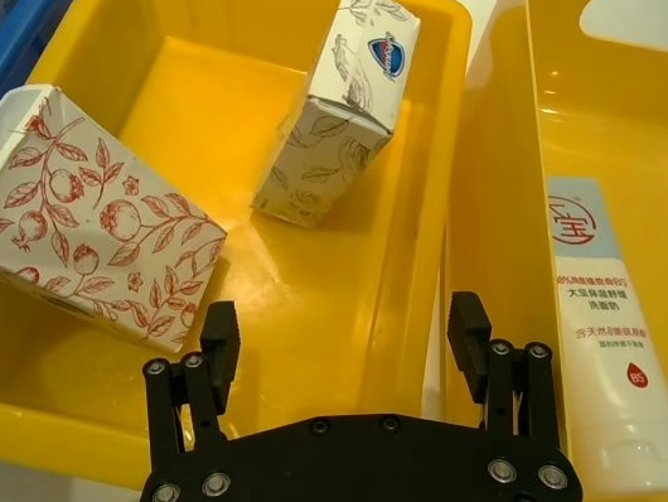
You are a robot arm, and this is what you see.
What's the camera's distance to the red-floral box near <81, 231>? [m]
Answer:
0.177m
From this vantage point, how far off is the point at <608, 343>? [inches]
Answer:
8.8in
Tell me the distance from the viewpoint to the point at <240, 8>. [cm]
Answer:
28.0cm
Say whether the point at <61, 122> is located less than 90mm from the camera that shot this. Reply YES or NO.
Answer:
NO
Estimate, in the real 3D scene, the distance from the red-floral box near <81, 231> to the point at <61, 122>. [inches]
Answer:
1.5in
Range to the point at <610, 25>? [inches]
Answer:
14.8in
